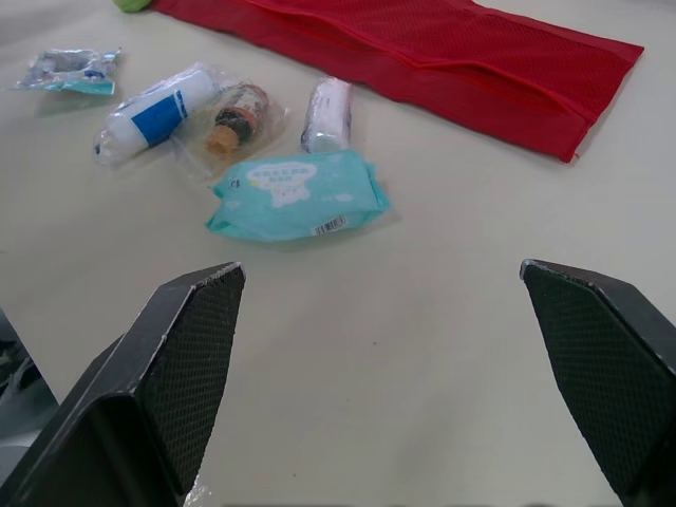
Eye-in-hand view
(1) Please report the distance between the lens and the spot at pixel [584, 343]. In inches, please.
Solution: around 3.0 in
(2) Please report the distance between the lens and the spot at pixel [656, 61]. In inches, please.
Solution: around 12.7 in
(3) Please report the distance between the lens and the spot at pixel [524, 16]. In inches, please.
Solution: around 14.6 in
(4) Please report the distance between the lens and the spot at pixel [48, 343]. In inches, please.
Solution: around 7.9 in
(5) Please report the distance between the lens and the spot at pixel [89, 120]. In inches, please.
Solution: around 12.8 in
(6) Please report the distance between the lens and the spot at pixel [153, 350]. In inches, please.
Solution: around 2.4 in
